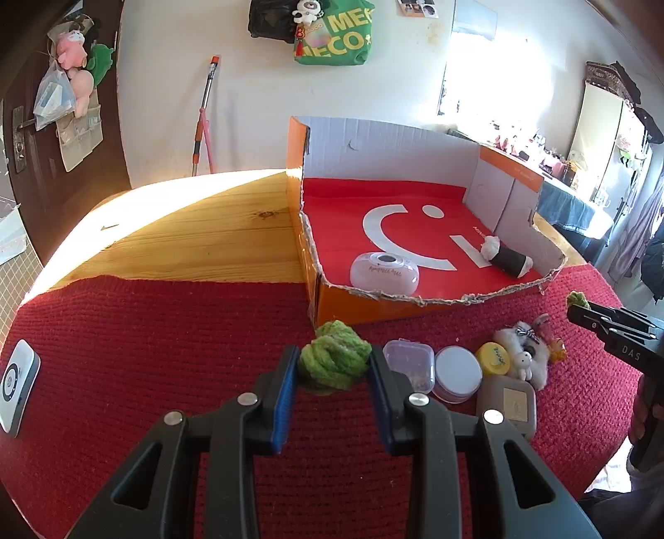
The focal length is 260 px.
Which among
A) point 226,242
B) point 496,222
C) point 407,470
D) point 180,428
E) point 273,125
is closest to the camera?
point 180,428

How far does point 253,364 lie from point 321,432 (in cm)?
5.8

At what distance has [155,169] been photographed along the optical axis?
1.002 meters

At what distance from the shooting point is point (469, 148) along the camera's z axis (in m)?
0.284

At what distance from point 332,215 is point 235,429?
0.245 m

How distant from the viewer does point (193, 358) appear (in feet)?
0.463

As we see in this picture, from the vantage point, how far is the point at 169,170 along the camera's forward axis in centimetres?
103.2

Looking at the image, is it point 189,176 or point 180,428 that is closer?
point 180,428

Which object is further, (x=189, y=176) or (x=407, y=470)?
(x=189, y=176)

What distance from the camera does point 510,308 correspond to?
19.7cm

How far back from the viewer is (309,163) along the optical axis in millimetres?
268

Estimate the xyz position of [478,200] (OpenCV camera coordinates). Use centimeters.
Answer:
(21.4, -12.9, 31.4)

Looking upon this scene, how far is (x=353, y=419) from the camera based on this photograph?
0.416 ft

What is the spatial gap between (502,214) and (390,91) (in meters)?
1.069

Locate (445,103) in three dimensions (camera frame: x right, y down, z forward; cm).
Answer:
(58.6, -95.9, 97.2)

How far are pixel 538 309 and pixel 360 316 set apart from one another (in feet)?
0.656

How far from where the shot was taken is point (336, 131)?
0.251 m

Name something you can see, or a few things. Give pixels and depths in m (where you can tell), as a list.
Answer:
- orange cardboard box (373,309): 0.152 m
- red knitted mat (165,339): 0.147 m
- white oval case (383,273): 0.165 m
- black-and-white plush (506,257): 0.217 m
- clear small box (409,365)
- grey case (508,404): 0.115 m
